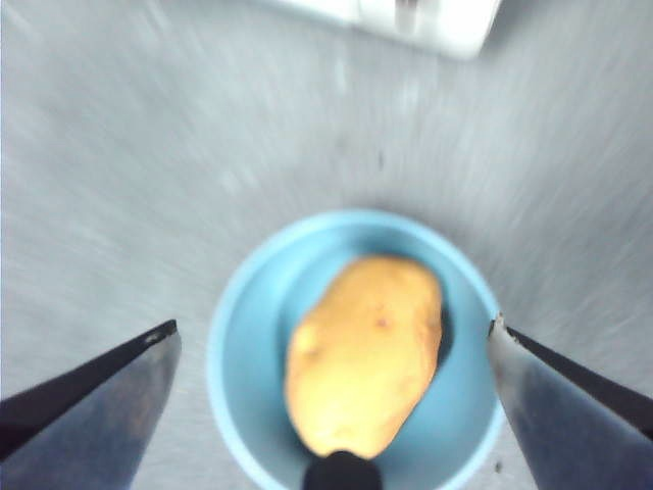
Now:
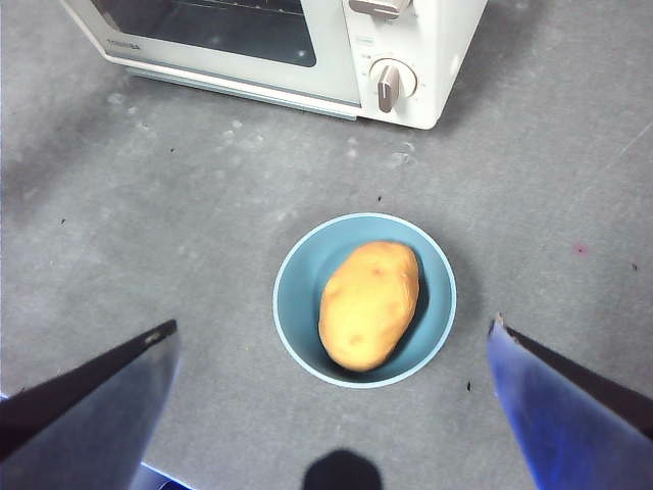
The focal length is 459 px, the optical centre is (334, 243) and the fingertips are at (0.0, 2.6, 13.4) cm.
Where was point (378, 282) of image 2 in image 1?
[382, 342]
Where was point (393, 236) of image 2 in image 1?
[405, 247]
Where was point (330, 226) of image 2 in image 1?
[309, 233]
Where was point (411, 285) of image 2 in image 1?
[433, 339]
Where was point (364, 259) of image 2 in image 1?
[362, 298]
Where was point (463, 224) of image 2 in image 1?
[507, 212]
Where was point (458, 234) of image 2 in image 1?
[500, 230]
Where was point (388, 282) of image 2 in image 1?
[398, 342]
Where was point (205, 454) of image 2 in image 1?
out of view
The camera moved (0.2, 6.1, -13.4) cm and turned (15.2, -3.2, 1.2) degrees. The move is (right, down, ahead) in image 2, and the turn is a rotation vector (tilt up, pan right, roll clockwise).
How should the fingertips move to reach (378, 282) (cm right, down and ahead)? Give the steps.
Match in image 1: (382, 342)
Lens distortion: small
Without the rotation = (382, 342) rotated by (-15.2, 3.2, -1.2) degrees = (418, 481)
Shift in y = 481 - 282 = 199 px
Pixels from centre = 481 - 243 = 238 px
Depth = (focal length * move down - pixels from centre * move ahead) / shift = (459 * 6.1 - 238 * (-13.4)) / 199 = (2799.9 - (-3189.2)) / 199 = 5989.1 / 199 = 30.1 cm
Right of the camera = (x - centre x) * depth / focal length = (378 - 334) * 30.1 / 459 = 2.9 cm
Down from the camera = (y - centre y) * depth / focal length = (282 - 243) * 30.1 / 459 = 2.6 cm
From the fingertips = (right, down, depth) - fingertips = (2.9, 2.6, 30.1) - (0.0, 2.6, 13.4) = (2.9, 0.0, 16.7) cm
Between the fingers? no
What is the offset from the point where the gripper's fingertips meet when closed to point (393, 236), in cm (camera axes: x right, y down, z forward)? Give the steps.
Match in image 1: (405, 247)
Lens distortion: small
Without the rotation = (405, 247) rotated by (-15.2, 3.2, -1.2) degrees = (436, 371)
Shift in y = 371 - 236 = 135 px
Pixels from centre = 371 - 243 = 128 px
Depth = (focal length * move down - pixels from centre * move ahead) / shift = (459 * 6.1 - 128 * (-13.4)) / 135 = (2799.9 - (-1715.2)) / 135 = 4515.1 / 135 = 33.4 cm
Right of the camera = (x - centre x) * depth / focal length = (393 - 334) * 33.4 / 459 = 4.3 cm
Down from the camera = (y - centre y) * depth / focal length = (236 - 243) * 33.4 / 459 = -0.5 cm
From the fingertips = (right, down, depth) - fingertips = (4.3, -0.5, 33.4) - (0.0, 2.6, 13.4) = (4.3, -3.1, 20.0) cm
Between the fingers? no
